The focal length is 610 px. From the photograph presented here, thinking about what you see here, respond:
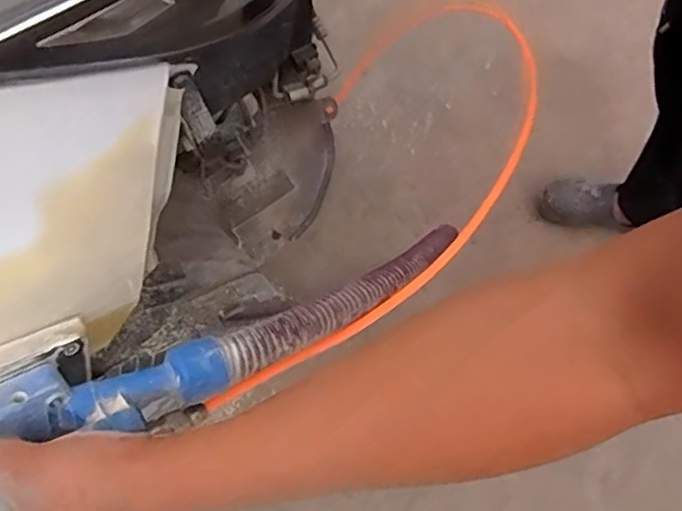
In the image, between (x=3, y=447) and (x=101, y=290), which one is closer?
(x=3, y=447)

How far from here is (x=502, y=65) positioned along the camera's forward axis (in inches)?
51.38

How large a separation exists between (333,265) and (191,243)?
577mm

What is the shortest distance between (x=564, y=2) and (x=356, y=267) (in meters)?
0.77

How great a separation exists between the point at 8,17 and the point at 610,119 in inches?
48.85

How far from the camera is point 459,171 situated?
4.180ft

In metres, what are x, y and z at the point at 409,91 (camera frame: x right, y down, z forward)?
(0.145, -0.347, 1.288)

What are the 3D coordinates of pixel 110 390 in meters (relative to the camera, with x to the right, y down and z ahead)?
(-0.143, 0.084, 0.376)

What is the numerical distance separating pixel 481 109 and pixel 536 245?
1.041 ft

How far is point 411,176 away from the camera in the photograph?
126.3 cm

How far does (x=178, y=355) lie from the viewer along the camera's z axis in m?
0.40

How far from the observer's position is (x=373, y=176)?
1.26 metres

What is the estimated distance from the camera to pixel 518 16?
135.9 centimetres

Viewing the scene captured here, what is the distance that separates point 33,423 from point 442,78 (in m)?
1.13

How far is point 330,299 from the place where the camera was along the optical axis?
479mm

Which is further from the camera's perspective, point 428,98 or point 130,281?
point 428,98

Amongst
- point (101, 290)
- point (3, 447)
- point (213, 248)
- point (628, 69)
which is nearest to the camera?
point (3, 447)

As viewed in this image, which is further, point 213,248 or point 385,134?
point 385,134

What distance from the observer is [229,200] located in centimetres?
97.4

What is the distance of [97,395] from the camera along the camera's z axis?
0.37 meters

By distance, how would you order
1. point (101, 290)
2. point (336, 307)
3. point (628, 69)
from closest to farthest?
point (101, 290)
point (336, 307)
point (628, 69)

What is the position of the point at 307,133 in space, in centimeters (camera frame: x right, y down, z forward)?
(-5.5, -20.3, 100.6)

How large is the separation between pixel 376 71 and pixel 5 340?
104.2 cm
